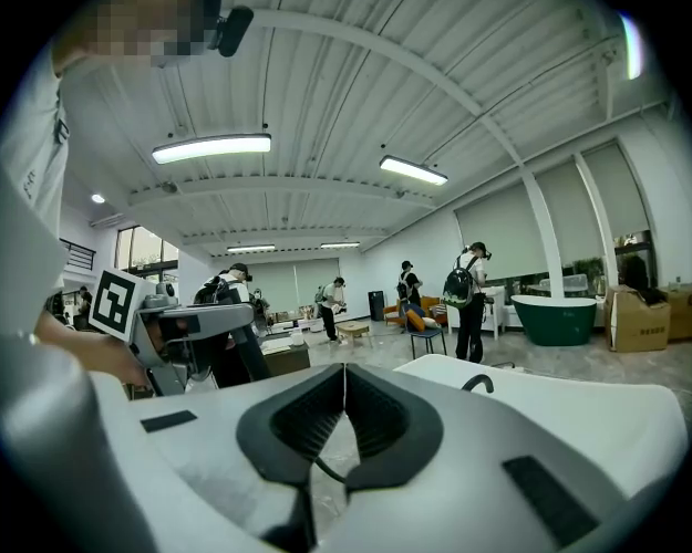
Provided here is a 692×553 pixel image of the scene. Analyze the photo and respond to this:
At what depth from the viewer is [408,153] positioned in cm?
193.4

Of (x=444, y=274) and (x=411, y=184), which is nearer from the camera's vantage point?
(x=411, y=184)

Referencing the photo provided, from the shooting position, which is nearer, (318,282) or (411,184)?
(411,184)

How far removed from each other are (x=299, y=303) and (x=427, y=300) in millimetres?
3474

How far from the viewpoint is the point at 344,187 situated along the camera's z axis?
7.964 ft

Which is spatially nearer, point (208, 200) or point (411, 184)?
point (208, 200)

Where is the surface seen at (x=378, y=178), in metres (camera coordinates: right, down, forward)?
(0.517, -1.595, 2.486)

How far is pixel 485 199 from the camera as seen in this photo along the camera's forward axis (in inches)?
99.28

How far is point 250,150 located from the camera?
4.071 feet

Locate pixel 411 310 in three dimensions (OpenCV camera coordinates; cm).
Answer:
(93.9, 48.4, 228.7)

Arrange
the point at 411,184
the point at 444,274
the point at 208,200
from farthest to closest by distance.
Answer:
1. the point at 444,274
2. the point at 411,184
3. the point at 208,200

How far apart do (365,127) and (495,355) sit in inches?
124.43

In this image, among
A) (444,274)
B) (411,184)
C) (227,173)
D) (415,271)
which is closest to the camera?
(227,173)

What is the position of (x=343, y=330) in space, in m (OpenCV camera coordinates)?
(-0.043, 1.010, 3.054)

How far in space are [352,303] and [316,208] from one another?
2.995 metres

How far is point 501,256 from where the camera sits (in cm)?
241.3

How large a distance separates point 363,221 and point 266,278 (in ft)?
10.324

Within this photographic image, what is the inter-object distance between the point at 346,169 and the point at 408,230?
2.758 metres

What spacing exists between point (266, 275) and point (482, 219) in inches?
214.65

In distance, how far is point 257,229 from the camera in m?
3.570

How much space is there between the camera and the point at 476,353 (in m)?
1.517

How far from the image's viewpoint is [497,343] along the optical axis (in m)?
1.874

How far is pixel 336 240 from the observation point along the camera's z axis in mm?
4706
